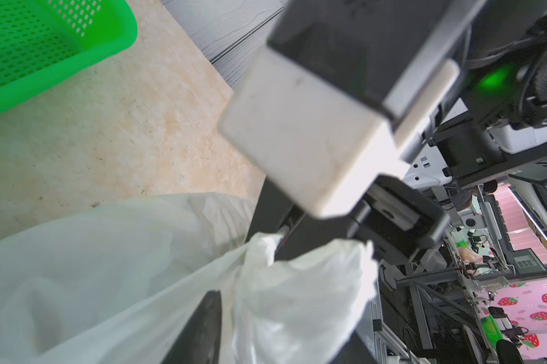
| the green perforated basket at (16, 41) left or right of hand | Left |
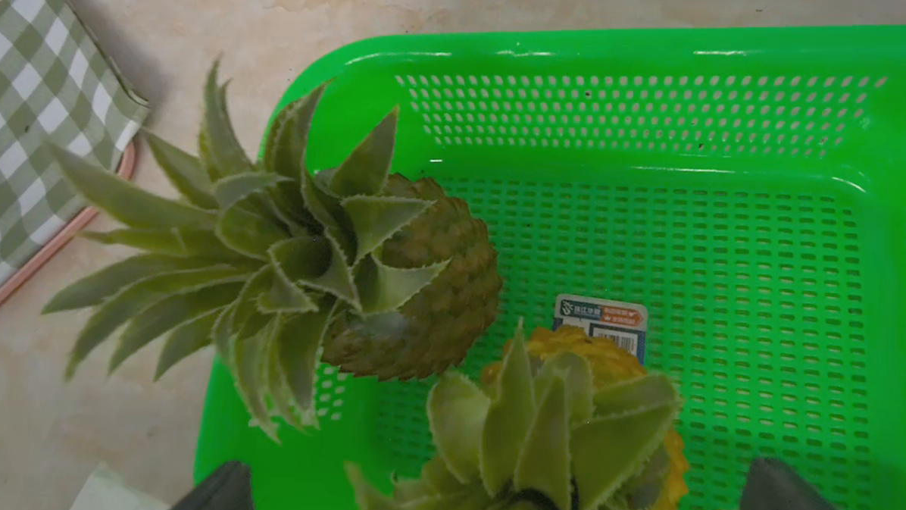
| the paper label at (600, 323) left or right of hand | Right |
